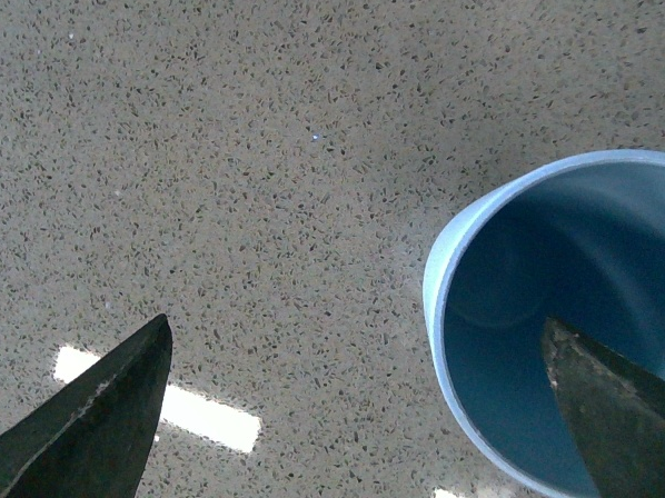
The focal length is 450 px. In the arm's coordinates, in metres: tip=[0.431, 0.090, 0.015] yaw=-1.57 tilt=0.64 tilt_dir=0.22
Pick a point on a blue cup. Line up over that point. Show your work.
Blue cup: at (565, 242)
Going straight down, the gripper lands at: (361, 306)
Gap right in the picture ≈ 0.086 m
Gap up in the picture ≈ 0.030 m
Picture right, in the arm's axes = (cos(yaw), sin(yaw)) = (cos(-1.57), sin(-1.57)) = (0.001, -1.000)
Picture up, in the arm's axes = (-sin(yaw), cos(yaw)) = (1.000, 0.001)
Move = gap right × picture right + gap up × picture up = 0.086 × (0.001, -1.000) + 0.030 × (1.000, 0.001) = (0.030, -0.086) m
Goal = tip + move = (0.431, 0.090) + (0.030, -0.086) = (0.461, 0.004) m
Length of the move = √(0.030² + (-0.086)²) = 0.091 m
Already lined up (within 0.02 m)? 0.091 ≥ 0.02, so no
